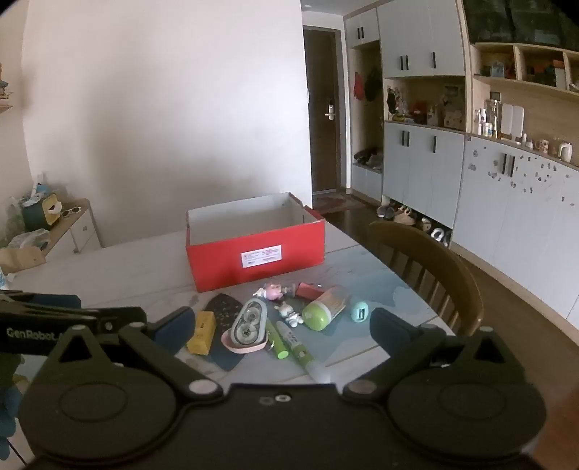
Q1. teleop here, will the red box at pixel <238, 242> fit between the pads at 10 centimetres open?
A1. no

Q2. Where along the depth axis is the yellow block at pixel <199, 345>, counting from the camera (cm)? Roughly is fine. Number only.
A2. 38

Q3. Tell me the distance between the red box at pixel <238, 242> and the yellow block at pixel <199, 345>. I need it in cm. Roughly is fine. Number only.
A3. 20

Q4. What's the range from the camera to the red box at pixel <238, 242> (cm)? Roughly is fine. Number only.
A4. 50

